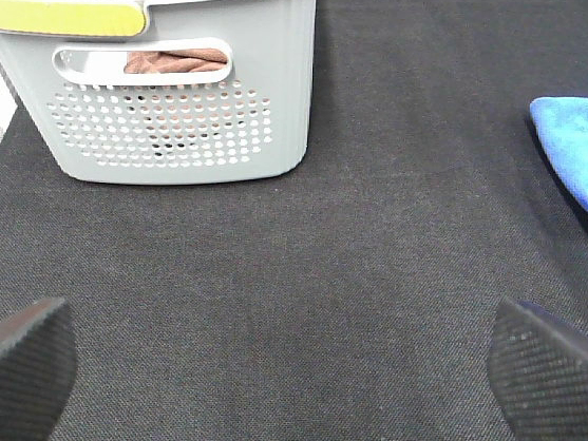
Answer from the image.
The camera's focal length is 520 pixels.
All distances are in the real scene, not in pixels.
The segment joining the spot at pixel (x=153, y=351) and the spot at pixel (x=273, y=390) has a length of 86 millimetres.
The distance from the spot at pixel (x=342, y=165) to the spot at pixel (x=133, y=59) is 197 millimetres.
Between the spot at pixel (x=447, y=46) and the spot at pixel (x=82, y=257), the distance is 417 millimetres.
